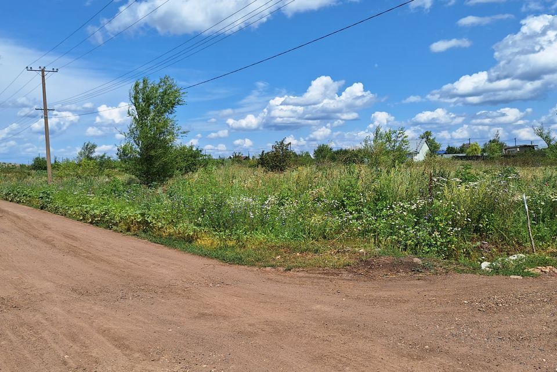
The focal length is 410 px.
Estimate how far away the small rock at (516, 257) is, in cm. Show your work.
Endpoints: (508, 258), (524, 255)
Real size ≈ 31.7 cm
Size in pixels = √((524 − 508)² + (258 − 255)²) = 16 px
Distance from the camera = focal length × real size ÷ size in pixels = 410 × 31.7 ÷ 16 = 812.3 cm
